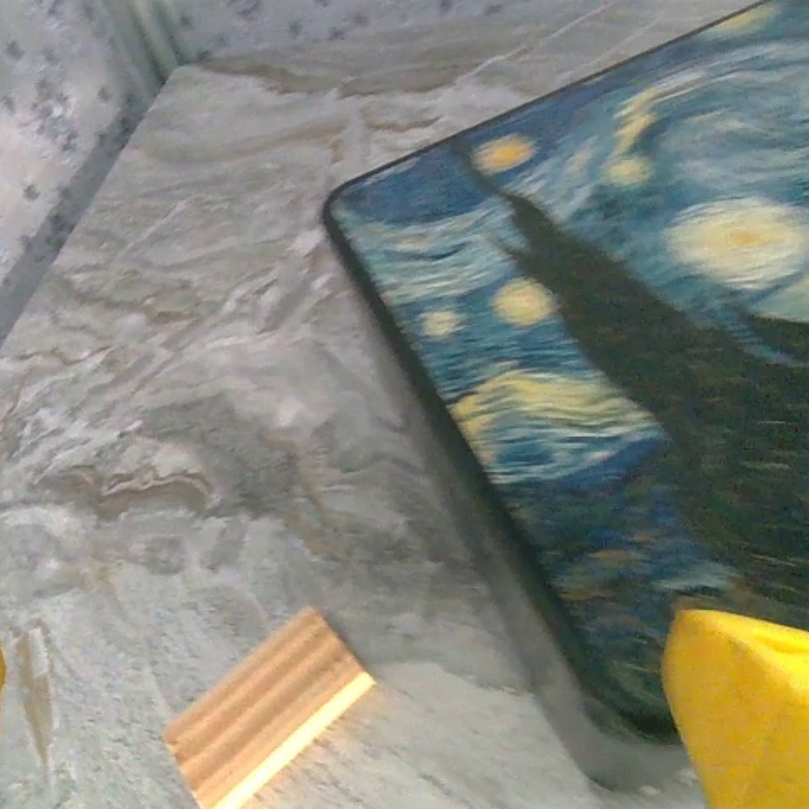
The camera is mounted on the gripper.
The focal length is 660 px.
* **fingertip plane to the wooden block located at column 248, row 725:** 2.6 in.
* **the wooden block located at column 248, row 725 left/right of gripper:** Left.
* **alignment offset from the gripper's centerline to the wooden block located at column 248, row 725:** 0.9 in left, then 3.9 in down.
